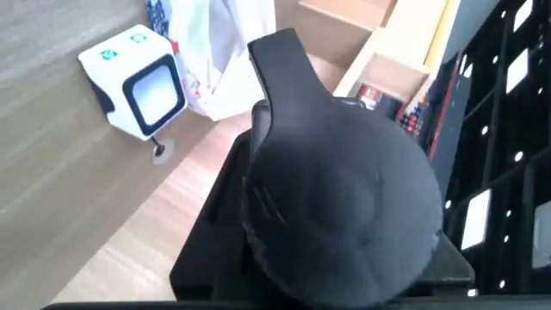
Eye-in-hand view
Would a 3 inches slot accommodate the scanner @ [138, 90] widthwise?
no
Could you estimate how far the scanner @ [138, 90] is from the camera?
34 centimetres
